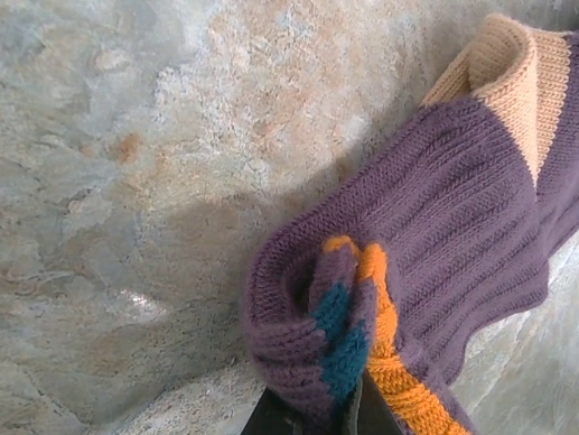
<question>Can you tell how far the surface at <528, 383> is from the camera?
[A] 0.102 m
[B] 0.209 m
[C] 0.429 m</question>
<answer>B</answer>
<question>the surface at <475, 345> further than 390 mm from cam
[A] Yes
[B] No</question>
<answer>B</answer>
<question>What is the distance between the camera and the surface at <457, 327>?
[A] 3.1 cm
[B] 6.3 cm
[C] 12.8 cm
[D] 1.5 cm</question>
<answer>C</answer>
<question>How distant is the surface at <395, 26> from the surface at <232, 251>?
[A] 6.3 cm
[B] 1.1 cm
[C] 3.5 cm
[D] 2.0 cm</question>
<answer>A</answer>
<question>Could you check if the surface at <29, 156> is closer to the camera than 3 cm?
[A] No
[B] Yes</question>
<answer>A</answer>
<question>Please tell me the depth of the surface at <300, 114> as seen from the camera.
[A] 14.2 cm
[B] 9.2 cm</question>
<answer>B</answer>
